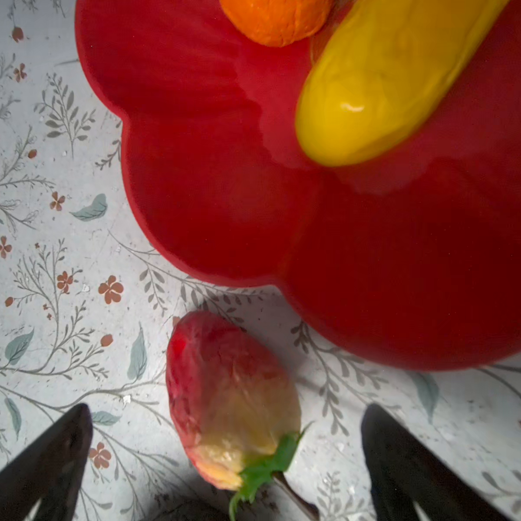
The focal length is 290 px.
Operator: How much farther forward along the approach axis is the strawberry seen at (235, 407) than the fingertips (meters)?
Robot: Something like 0.009 m.
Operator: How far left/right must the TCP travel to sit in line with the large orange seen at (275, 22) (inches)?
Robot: Estimate: 0.7 in to the right.
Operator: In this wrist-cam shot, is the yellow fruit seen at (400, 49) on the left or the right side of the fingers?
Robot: Right, as far as I can tell.
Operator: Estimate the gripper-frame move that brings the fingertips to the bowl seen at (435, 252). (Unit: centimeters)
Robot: In the gripper frame, the offset from the fingertips to the bowl seen at (435, 252) is 7.4 cm to the right, 4.1 cm up and 3.5 cm forward.
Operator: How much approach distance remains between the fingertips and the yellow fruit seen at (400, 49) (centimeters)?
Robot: 4.0 cm along the approach axis.
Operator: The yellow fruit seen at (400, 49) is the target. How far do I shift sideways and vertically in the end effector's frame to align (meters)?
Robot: The gripper should go 0.049 m to the right and 0.100 m up.
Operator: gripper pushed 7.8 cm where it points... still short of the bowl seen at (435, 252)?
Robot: No.
